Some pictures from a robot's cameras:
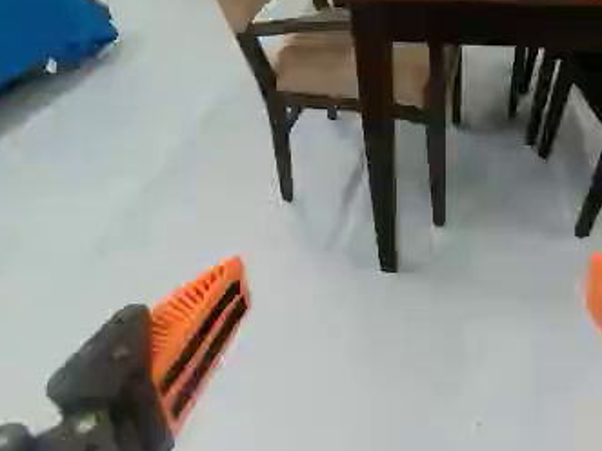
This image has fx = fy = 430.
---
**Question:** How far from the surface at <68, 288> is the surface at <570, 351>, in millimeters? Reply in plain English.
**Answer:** My estimate is 1289 mm.

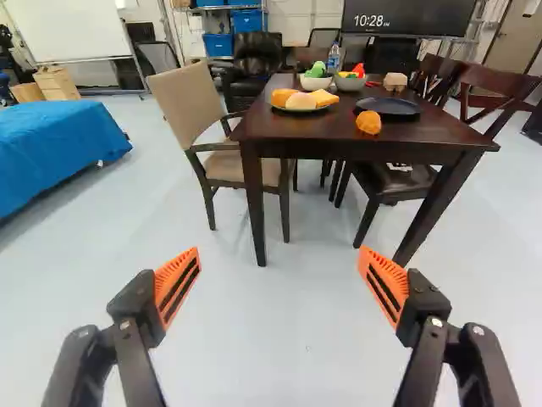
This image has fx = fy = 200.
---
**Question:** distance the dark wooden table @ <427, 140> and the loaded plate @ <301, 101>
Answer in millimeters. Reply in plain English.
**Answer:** 429 mm or so.

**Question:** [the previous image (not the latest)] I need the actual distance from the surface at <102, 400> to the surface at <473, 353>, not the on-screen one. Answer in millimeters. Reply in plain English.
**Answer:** roughly 970 mm

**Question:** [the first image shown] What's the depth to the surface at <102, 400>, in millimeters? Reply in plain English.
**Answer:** Estimated at 126 mm.

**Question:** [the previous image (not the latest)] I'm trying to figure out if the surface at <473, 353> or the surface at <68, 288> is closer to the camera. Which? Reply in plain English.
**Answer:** I'd say the surface at <473, 353>.

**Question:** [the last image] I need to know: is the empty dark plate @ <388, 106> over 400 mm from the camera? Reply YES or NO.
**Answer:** YES

